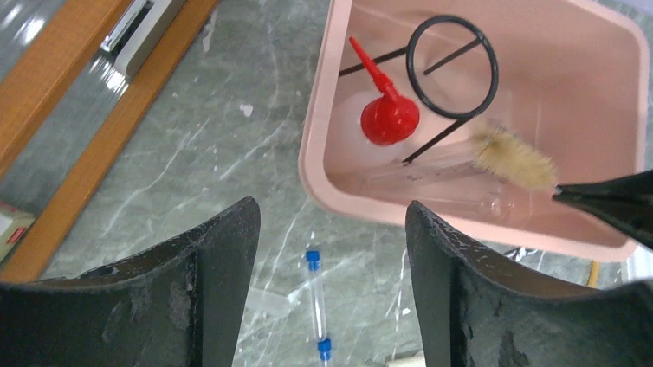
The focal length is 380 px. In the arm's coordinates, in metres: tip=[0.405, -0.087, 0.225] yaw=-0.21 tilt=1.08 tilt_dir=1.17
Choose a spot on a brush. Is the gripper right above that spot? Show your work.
Brush: pixel (507, 157)
Where the gripper would land: (262, 212)
Gap right in the image ≈ 0.121 m
Gap up in the image ≈ 0.033 m
Image right, in the arm's axes = (cos(yaw), sin(yaw)) = (cos(-0.21), sin(-0.21)) = (0.978, -0.208)
Image up, in the arm's axes = (-sin(yaw), cos(yaw)) = (0.208, 0.978)
Move = gap right × image right + gap up × image up = 0.121 × (0.978, -0.208) + 0.033 × (0.208, 0.978) = (0.125, 0.007) m
Target = tip + move = (0.405, -0.087) + (0.125, 0.007) = (0.530, -0.080) m
Length of the move = √(0.125² + 0.007²) = 0.125 m
Lined up (within 0.02 m)? 0.125 ≥ 0.02, so no
